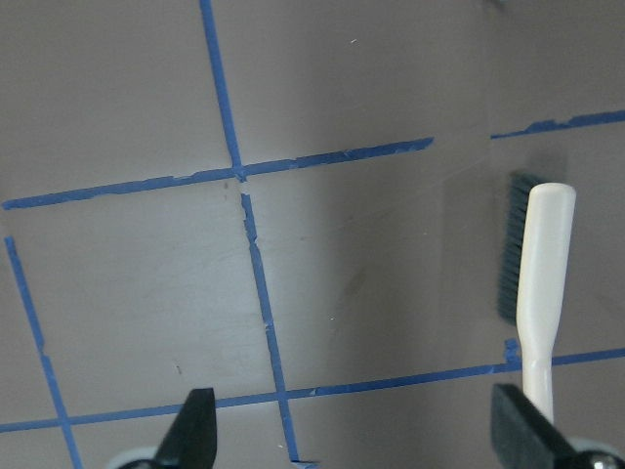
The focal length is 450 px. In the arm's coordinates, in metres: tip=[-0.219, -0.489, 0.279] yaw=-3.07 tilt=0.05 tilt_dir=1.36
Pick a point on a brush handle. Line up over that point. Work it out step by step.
Brush handle: pixel (552, 200)
Spot straight below the gripper: (334, 246)
Gap right in the image ≈ 0.180 m
Gap up in the image ≈ 0.047 m
Image right, in the arm's axes = (cos(yaw), sin(yaw)) = (cos(-3.07), sin(-3.07)) = (-0.997, -0.072)
Image up, in the arm's axes = (-sin(yaw), cos(yaw)) = (0.072, -0.997)
Move = gap right × image right + gap up × image up = 0.180 × (-0.997, -0.072) + 0.047 × (0.072, -0.997) = (-0.176, -0.060) m
Target = tip + move = (-0.219, -0.489) + (-0.176, -0.060) = (-0.395, -0.549) m
Distance to move = √((-0.176)² + (-0.060)²) = 0.186 m
Lined up already (within 0.02 m)? 0.186 ≥ 0.02, so no
